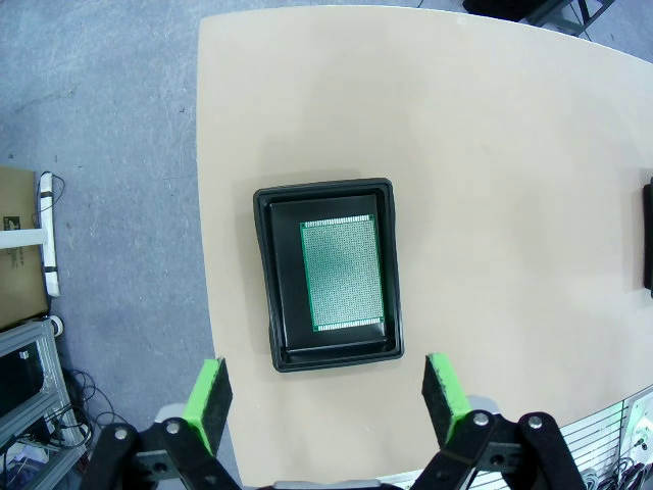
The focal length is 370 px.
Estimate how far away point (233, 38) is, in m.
0.368
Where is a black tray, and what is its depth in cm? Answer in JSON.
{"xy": [291, 208], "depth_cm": 38.3}
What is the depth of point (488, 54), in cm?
39.2
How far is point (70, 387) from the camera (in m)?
1.231
